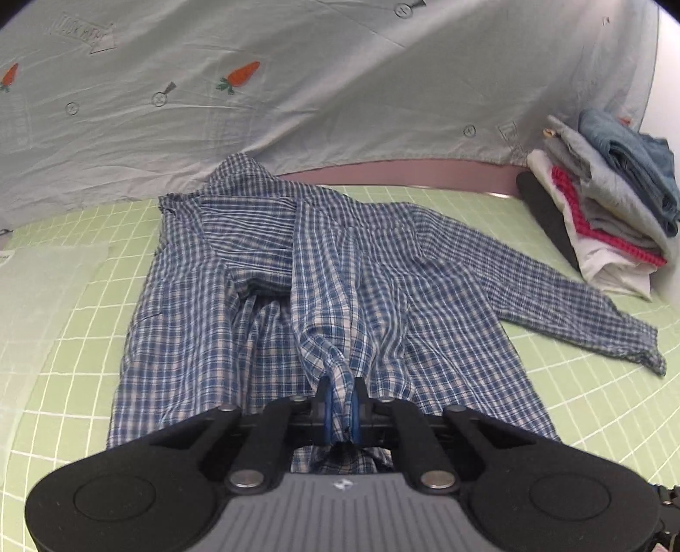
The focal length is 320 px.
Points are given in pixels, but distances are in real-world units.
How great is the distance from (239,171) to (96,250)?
0.819ft

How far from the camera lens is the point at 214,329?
9.44 inches

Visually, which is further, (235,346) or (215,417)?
(235,346)

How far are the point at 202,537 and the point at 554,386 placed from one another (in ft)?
1.158

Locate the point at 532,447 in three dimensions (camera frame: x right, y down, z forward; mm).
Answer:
(48, 41, 60)

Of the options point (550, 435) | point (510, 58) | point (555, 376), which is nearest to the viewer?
point (550, 435)

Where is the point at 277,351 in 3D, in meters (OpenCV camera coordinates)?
(-0.052, 0.062, 0.257)

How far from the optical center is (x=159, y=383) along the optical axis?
224 mm

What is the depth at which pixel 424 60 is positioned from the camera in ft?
1.474

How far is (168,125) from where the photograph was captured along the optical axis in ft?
1.459

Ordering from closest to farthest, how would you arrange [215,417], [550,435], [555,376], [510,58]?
[215,417] → [550,435] → [555,376] → [510,58]

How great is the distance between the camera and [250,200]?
414mm

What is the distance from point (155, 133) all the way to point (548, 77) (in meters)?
0.755

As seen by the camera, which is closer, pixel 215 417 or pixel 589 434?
pixel 215 417

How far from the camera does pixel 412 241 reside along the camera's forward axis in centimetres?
40.4

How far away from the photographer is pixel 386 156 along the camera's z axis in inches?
22.30

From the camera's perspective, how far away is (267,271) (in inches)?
11.94

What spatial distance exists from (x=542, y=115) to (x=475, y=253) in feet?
1.396

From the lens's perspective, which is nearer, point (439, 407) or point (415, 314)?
point (439, 407)

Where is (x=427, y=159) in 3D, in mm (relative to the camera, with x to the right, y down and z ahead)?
(170, -230, 583)

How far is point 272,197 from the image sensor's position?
0.429 meters

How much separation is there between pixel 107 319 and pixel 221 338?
178 mm

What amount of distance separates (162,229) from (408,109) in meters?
0.455
